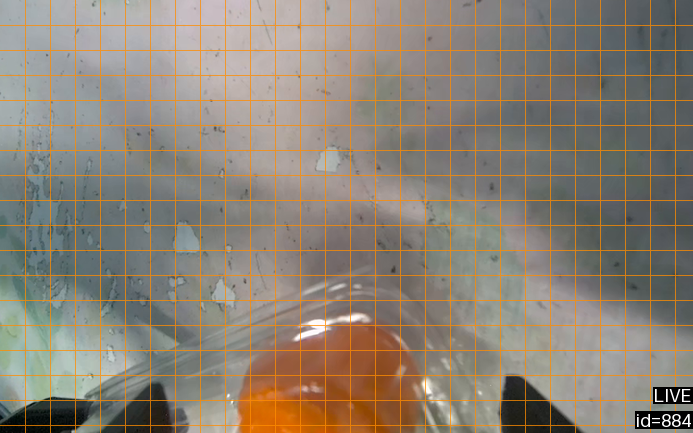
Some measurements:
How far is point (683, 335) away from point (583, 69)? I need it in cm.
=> About 7.7 centimetres.
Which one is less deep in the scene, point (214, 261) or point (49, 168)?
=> Point (214, 261) is closer to the camera.
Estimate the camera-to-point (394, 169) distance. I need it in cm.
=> I'd estimate 14.1 centimetres.
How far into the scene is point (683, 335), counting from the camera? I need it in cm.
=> Roughly 11.6 centimetres.
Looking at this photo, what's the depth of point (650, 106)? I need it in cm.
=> 10.6 centimetres, roughly.
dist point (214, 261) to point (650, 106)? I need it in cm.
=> Somewhere around 18.3 centimetres.
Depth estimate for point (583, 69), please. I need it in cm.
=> I'd estimate 10.9 centimetres.
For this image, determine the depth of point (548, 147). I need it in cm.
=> Roughly 11.8 centimetres.
